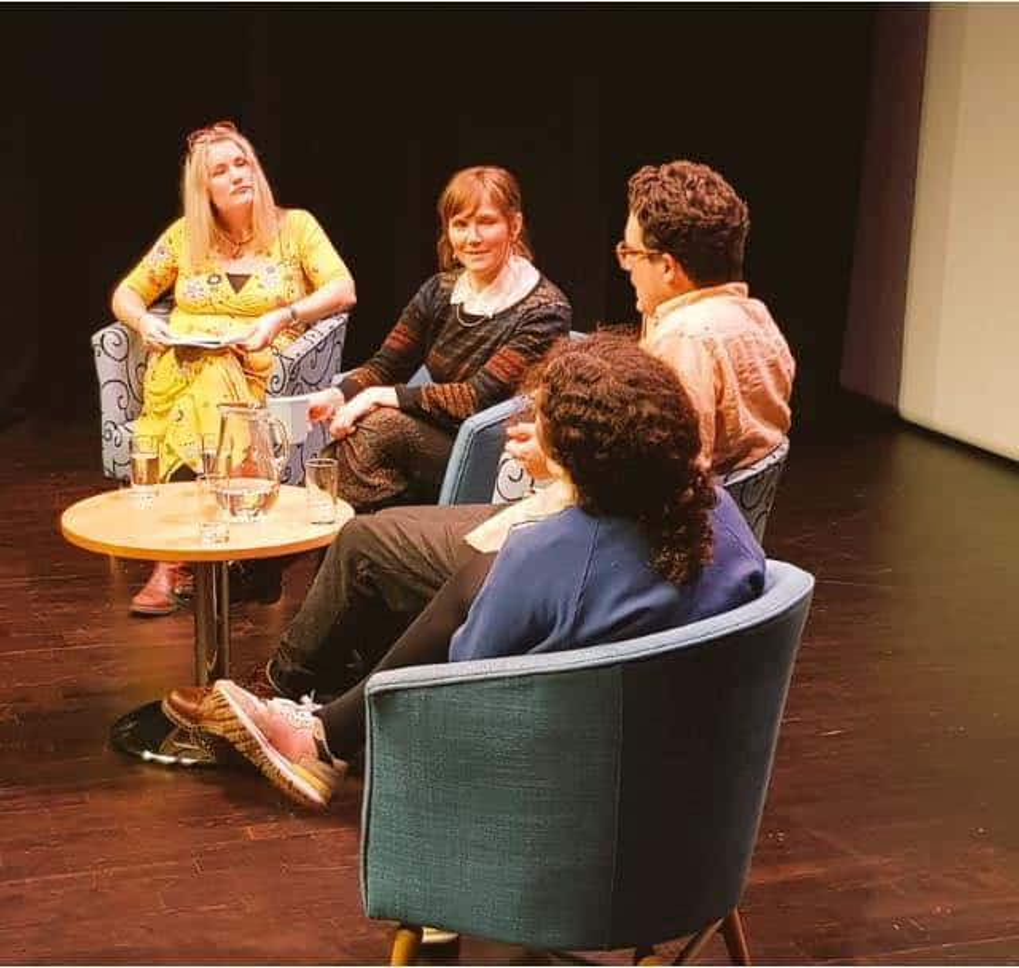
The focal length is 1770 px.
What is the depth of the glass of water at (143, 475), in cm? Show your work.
Edge pixels: (145, 436), (144, 506)
Real span ≈ 15.2 cm
Span in pixels = sqrt((145 - 144)^2 + (506 - 436)^2) = 70 px
Distance from the camera = focal length * real span / span in pixels = 1770 * 15.2 / 70 = 384.3 cm
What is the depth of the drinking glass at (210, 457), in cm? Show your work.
Edge pixels: (210, 435), (209, 476)
Real span ≈ 8.6 cm
Span in pixels = sqrt((210 - 209)^2 + (476 - 435)^2) = 41 px
Distance from the camera = focal length * real span / span in pixels = 1770 * 8.6 / 41 = 371.3 cm
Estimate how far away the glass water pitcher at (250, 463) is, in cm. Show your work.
Edge pixels: (255, 406), (242, 521)
Real span ≈ 24.0 cm
Span in pixels = sqrt((255 - 242)^2 + (521 - 406)^2) = 116 px
Distance from the camera = focal length * real span / span in pixels = 1770 * 24.0 / 116 = 366.2 cm
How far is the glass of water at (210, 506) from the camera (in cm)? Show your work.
Edge pixels: (207, 475), (215, 547)
Real span ≈ 14.9 cm
Span in pixels = sqrt((215 - 207)^2 + (547 - 475)^2) = 72 px
Distance from the camera = focal length * real span / span in pixels = 1770 * 14.9 / 72 = 366.3 cm
